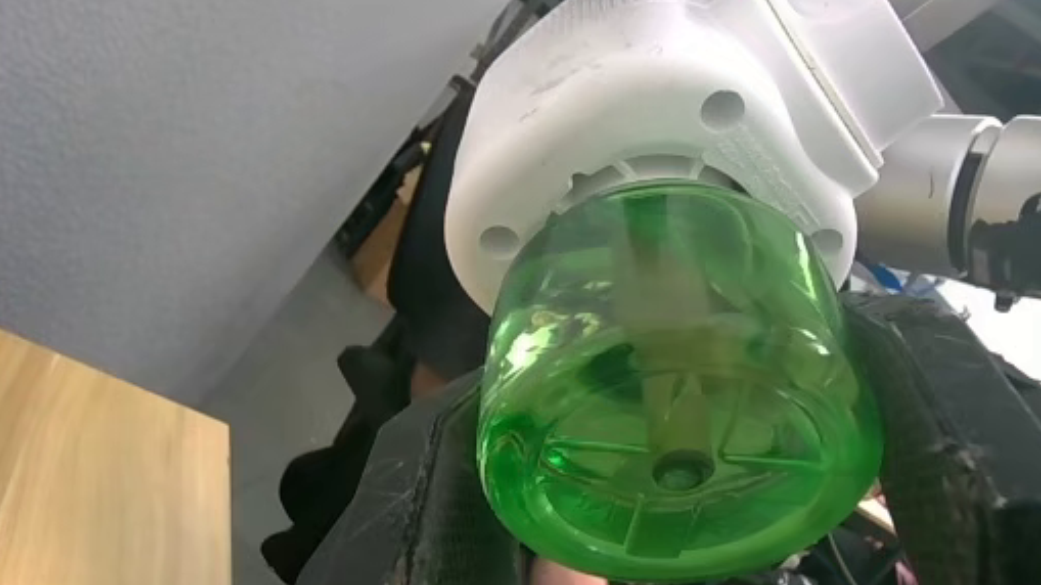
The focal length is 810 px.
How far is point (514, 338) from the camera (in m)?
0.090
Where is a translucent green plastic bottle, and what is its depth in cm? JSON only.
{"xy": [682, 426], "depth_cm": 8.8}
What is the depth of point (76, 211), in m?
0.662
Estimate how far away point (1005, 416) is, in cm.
7.0
